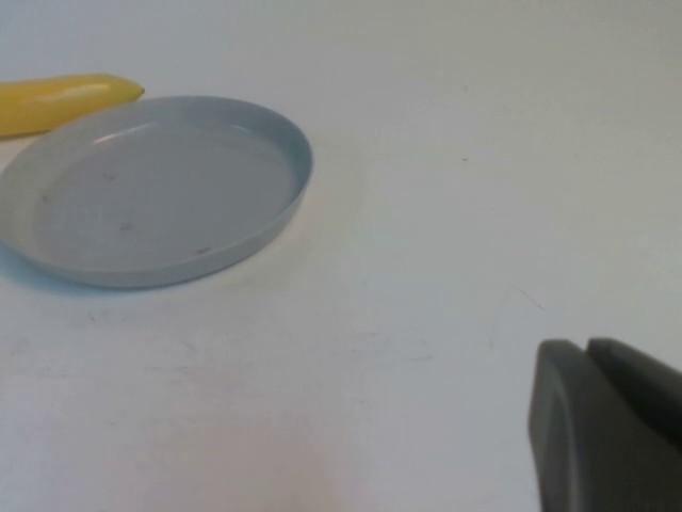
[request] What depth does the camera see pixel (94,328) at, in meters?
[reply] approx. 0.309m
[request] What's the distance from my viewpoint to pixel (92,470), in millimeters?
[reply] approx. 253mm
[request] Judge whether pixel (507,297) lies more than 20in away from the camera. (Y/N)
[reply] N
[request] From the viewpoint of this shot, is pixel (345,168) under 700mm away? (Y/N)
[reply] Y
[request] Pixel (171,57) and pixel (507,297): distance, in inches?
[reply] approx. 14.4in
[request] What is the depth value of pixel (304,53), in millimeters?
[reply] approx. 540mm
